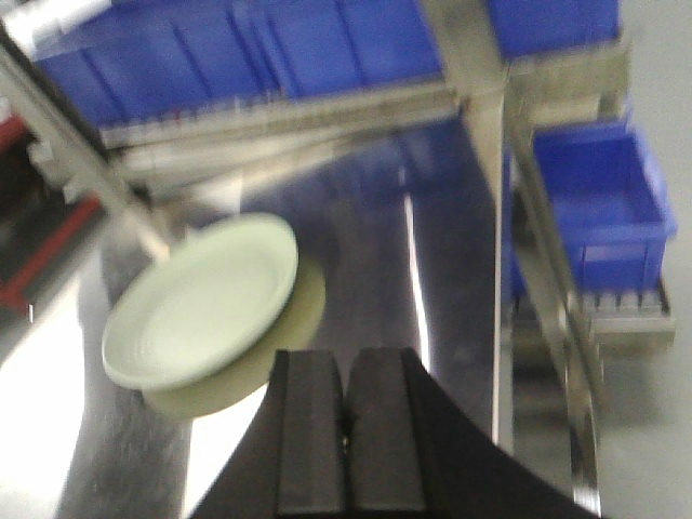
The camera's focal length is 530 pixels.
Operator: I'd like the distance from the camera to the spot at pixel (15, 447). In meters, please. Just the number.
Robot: 0.529
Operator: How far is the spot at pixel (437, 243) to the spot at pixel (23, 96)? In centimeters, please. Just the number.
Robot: 65.5
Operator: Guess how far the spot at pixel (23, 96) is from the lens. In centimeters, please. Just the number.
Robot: 78.3
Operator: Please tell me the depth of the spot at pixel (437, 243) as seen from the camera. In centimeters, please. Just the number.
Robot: 50.9
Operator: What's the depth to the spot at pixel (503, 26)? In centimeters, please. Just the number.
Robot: 64.2
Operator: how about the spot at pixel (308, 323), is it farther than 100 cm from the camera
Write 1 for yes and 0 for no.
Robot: 0
